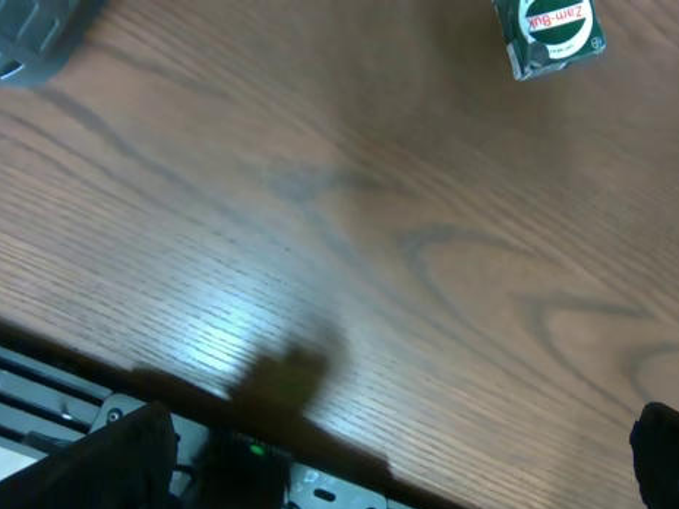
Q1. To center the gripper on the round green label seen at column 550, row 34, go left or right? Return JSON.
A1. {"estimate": "right"}

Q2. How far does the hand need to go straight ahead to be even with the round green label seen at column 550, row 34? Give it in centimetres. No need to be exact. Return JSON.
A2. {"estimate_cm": 29}

